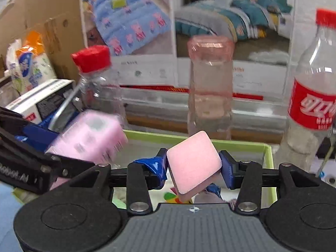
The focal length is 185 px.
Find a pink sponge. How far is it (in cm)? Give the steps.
Location: (192, 163)
Edge pixels: (172, 178), (217, 153)
Span in pixels = √((217 - 172)² + (178 - 153)²) = 51 px
Physical span ≈ 3.4 cm
Depth = focal length · physical span / span in pixels = 185 · 3.4 / 51 = 12.3 cm
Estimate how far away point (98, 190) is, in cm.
6.2
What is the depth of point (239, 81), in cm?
31.4
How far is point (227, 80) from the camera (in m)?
0.198
